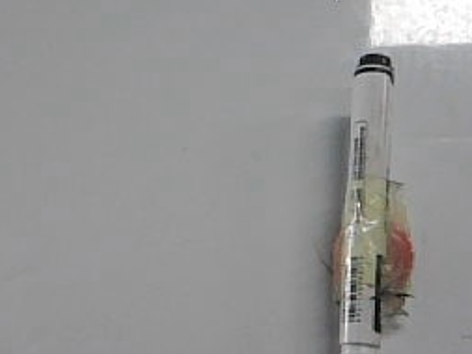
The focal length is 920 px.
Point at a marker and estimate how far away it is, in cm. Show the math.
Pixel: (364, 215)
Opposite edges: (340, 237), (387, 239)
Size in the image = √((387 − 340)² + (239 − 237)²) = 47 px
Physical size ≈ 1.7 cm
Distance from the camera = focal length × physical size / size in the image = 920 × 1.7 / 47 = 33.3 cm
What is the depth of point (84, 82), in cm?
38.2
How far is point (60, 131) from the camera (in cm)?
37.3
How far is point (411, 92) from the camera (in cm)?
37.7
